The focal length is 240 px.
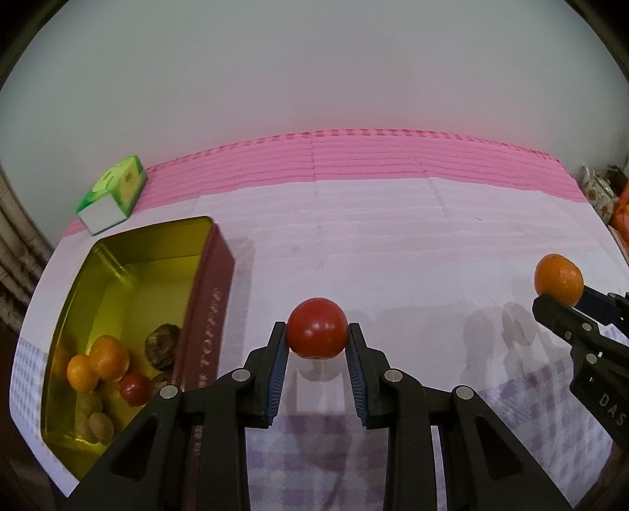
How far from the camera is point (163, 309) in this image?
186 millimetres

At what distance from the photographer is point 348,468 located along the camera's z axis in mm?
108

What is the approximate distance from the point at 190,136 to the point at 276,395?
457mm

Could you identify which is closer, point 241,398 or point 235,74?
point 241,398

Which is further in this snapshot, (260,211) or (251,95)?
(251,95)

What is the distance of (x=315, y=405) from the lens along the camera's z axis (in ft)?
0.448

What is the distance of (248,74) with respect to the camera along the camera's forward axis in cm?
28.5

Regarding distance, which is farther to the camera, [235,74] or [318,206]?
[235,74]

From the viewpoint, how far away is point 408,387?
0.230 feet

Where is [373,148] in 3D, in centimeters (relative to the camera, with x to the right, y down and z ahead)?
(8.6, -17.6, 32.5)

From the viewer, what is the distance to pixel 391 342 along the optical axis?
0.158 meters

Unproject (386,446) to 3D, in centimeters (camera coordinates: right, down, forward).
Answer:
(4.4, 11.1, 11.4)

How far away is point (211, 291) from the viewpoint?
0.162 m

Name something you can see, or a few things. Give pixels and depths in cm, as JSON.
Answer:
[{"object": "green box", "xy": [118, 192], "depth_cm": 26.7}, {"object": "red tomato", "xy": [317, 333], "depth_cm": 10.2}, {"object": "small red fruit", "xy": [135, 388], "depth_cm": 12.0}, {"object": "open gold-lined tin", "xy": [212, 298], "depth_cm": 16.3}]

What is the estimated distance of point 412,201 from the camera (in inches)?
9.67

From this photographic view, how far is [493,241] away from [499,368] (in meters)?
0.135

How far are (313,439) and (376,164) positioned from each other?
1.014 ft

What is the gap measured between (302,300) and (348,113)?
0.331m
